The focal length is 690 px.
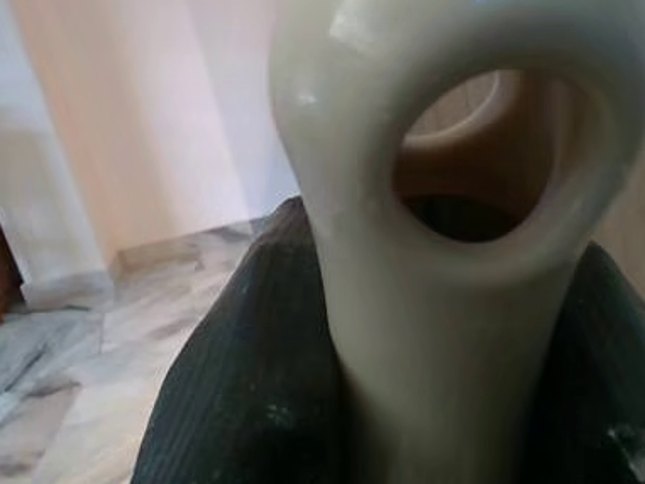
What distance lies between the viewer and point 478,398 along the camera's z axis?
6.3 cm

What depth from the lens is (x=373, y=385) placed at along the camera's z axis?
64 millimetres

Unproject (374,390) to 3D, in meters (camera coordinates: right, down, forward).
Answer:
(0.005, 0.013, 0.064)

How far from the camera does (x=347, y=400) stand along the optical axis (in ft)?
0.215

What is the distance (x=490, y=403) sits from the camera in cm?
6.4

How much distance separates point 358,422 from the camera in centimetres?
6.7

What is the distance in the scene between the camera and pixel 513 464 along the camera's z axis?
72 millimetres

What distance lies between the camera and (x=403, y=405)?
6.4cm

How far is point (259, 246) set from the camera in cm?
7.4

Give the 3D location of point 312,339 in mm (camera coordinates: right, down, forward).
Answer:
(-1, 9, 63)

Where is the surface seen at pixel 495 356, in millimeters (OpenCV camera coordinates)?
(15, 10, 60)

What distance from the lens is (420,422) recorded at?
0.064 meters
